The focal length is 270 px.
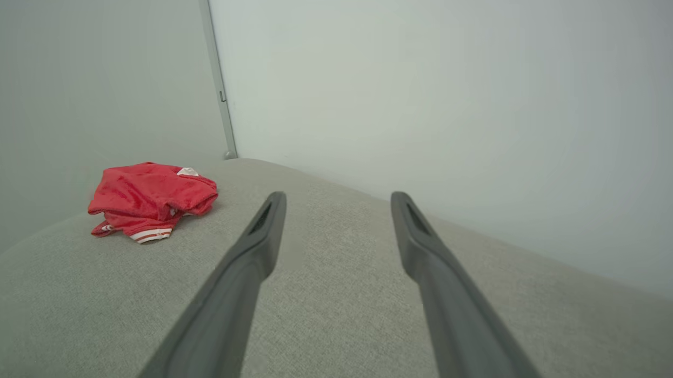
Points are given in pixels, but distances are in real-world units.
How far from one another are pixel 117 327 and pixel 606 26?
29.19 inches

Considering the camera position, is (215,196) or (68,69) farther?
(68,69)

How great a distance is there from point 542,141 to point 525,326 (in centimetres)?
34.8

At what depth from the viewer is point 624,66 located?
0.366m

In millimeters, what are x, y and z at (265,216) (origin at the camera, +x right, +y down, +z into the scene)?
(-26, 10, 96)

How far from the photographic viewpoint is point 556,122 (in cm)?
44.1

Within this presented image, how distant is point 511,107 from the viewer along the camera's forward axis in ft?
1.544

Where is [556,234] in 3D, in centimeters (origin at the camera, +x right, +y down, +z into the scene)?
(42.9, 8.9, 50.4)

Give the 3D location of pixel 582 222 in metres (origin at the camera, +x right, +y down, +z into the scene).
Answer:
(0.452, 0.061, 0.471)

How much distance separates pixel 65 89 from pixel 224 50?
44.7 cm

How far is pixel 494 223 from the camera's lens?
0.566 metres

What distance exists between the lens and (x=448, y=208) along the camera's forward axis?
61.5cm

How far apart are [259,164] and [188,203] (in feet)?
0.869

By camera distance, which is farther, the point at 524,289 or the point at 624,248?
the point at 624,248

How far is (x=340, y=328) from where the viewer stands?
0.853 feet

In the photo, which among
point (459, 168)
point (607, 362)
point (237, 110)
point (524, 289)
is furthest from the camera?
point (237, 110)

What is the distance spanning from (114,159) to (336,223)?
70.6cm

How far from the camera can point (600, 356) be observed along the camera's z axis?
9.31 inches

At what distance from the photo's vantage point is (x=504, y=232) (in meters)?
0.561

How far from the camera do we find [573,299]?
0.980 ft

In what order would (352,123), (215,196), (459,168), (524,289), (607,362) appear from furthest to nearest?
(352,123)
(459,168)
(215,196)
(524,289)
(607,362)

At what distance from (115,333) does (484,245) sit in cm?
46.8

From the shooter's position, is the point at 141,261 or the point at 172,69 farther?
the point at 172,69
